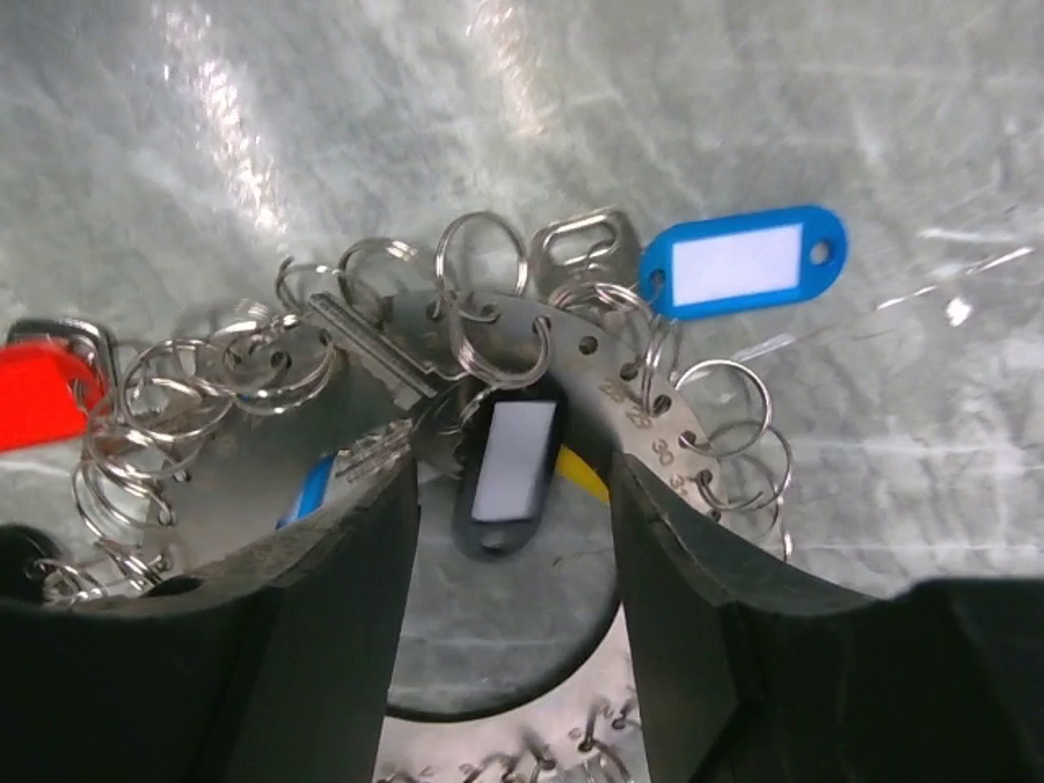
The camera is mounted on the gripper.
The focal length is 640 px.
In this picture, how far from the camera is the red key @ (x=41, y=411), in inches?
5.4 inches
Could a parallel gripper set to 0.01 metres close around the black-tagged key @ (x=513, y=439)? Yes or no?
no
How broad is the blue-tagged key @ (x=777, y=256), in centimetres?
2.1 centimetres
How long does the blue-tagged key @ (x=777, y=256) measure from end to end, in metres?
0.047 metres
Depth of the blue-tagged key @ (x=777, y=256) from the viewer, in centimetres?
14.1 centimetres
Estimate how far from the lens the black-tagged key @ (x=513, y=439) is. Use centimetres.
14.1 centimetres
